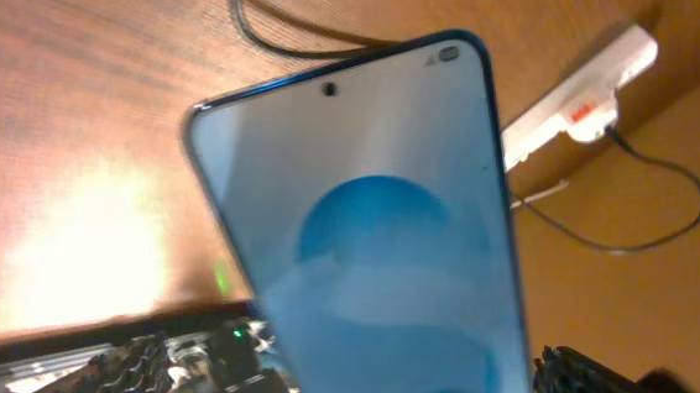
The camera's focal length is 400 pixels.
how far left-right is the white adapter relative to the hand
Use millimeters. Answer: right by 214 mm
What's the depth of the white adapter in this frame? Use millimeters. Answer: 397 mm
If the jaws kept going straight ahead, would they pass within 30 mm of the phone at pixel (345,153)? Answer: nope
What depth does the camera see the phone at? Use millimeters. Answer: 96 mm
